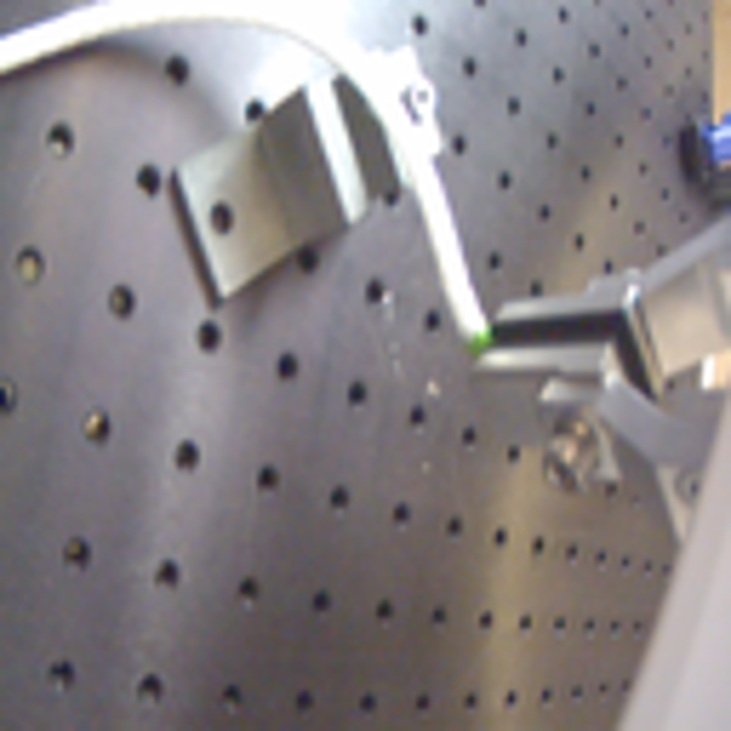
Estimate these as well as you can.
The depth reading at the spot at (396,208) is 18.9 centimeters.
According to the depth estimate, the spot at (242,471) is 16.2 centimeters from the camera.
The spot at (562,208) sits 23.8 centimeters from the camera.
